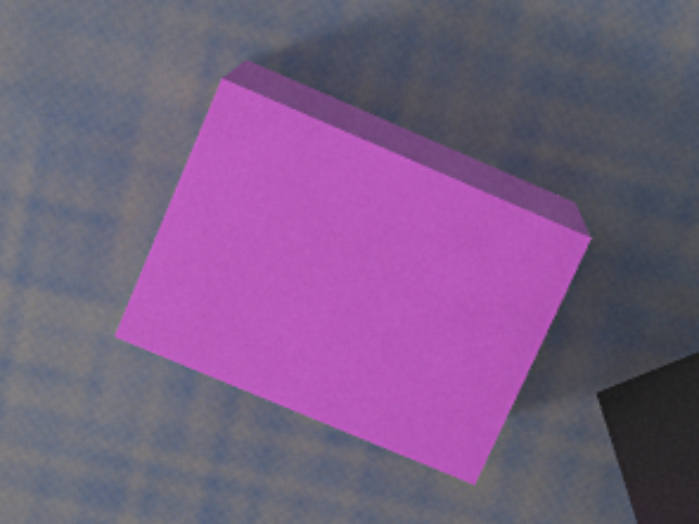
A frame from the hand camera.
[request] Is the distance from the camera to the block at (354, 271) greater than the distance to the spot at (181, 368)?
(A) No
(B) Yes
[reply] (A) No
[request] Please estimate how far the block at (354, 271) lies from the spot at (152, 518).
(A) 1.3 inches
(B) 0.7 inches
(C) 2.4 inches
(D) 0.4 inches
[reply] (C) 2.4 inches
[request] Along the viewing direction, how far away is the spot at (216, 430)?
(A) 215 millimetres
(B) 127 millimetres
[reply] (A) 215 millimetres
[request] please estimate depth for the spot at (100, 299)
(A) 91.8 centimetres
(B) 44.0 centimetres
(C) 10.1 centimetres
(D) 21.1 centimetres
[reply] (D) 21.1 centimetres
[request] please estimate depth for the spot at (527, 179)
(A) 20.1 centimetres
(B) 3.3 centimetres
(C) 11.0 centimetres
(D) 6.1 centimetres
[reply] (A) 20.1 centimetres
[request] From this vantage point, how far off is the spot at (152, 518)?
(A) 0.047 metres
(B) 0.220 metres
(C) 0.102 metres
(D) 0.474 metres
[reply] (B) 0.220 metres
